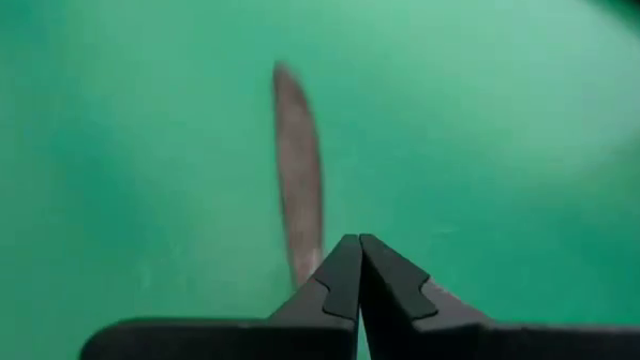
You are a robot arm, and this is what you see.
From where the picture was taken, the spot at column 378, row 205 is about 6 in away.
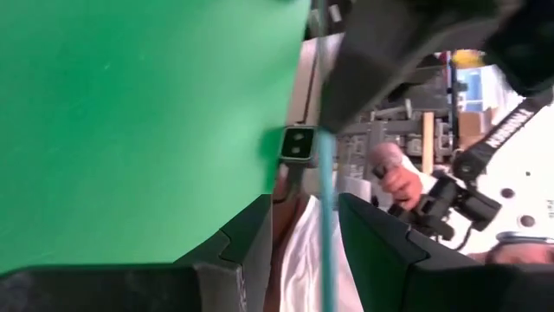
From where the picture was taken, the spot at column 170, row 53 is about 8 in away.
